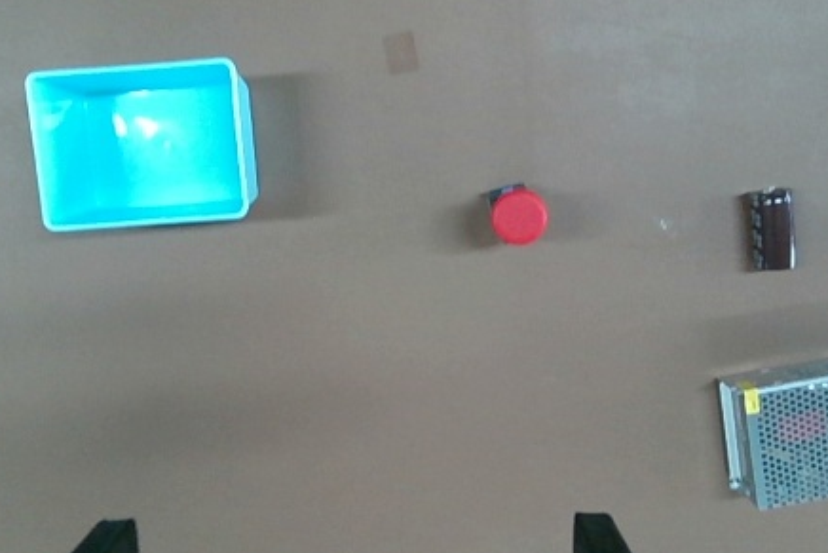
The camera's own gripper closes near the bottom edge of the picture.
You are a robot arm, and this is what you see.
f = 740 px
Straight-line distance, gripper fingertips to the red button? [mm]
364
